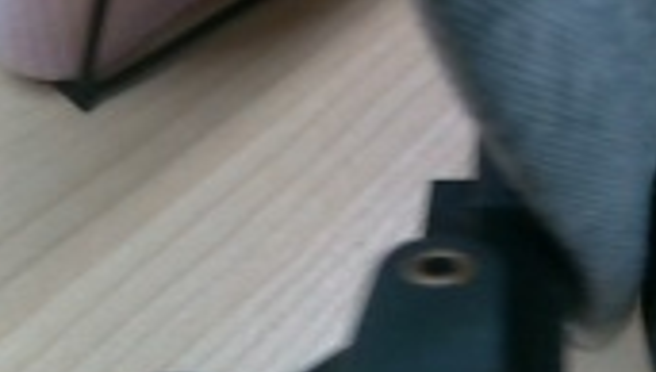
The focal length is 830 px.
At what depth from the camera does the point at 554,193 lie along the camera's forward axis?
7.7 centimetres

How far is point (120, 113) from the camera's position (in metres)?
0.244

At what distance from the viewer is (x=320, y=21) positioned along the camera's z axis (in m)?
0.266

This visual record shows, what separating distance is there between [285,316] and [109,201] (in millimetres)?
56

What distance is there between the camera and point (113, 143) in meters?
0.237

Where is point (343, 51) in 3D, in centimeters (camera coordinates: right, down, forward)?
(0.5, -4.1, 25.7)

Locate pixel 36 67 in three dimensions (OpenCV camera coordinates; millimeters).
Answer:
(-77, -33, 241)

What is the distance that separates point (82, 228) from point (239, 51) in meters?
0.070

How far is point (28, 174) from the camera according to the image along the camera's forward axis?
232mm

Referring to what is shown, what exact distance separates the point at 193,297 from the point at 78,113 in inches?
2.69

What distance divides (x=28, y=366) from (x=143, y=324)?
2.4 cm

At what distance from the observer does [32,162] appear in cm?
23.4

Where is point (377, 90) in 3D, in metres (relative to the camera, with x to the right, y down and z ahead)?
(0.015, -0.029, 0.247)

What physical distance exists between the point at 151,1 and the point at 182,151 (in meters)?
0.046

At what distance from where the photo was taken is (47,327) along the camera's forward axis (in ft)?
0.675

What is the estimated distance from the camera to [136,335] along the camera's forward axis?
0.204 metres

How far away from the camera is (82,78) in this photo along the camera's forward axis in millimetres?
242
